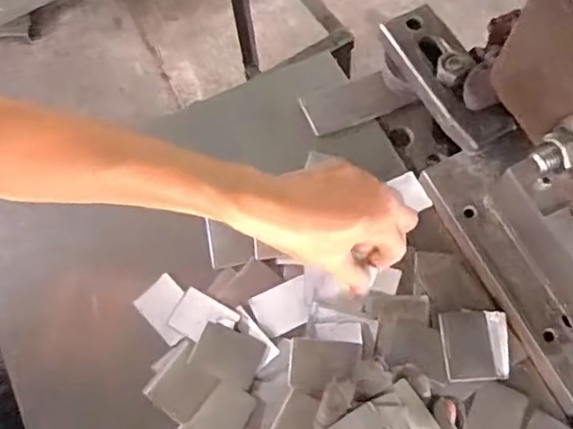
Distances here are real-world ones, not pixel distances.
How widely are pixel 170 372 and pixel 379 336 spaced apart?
0.507ft

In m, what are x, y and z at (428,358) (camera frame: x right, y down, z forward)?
(0.103, 0.104, 0.426)

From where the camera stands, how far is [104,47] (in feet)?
4.976

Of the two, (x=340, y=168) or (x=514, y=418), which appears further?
(x=514, y=418)

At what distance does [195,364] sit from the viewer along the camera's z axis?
42.6cm

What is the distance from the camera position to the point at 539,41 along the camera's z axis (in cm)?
25.5

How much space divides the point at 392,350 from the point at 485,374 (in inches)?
2.69

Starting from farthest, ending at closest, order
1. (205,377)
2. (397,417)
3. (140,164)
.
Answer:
1. (205,377)
2. (397,417)
3. (140,164)

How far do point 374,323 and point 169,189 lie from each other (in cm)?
19.0

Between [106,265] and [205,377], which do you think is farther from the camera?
[106,265]

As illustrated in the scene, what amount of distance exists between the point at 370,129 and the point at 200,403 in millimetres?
261

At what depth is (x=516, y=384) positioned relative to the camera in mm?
425

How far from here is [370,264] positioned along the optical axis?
0.405 metres

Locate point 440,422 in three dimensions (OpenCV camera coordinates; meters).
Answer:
(0.101, 0.136, 0.385)

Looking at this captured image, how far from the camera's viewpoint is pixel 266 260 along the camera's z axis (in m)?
0.458

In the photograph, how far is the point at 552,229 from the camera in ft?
1.297

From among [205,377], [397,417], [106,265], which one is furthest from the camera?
[106,265]

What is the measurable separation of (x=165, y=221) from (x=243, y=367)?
0.431 ft

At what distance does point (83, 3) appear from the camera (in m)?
1.566

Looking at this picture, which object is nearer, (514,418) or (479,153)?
(514,418)

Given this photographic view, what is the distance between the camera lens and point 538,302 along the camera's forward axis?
426 mm

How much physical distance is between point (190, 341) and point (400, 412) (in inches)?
6.21

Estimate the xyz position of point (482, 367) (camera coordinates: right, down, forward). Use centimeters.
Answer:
(14.2, 11.1, 42.6)
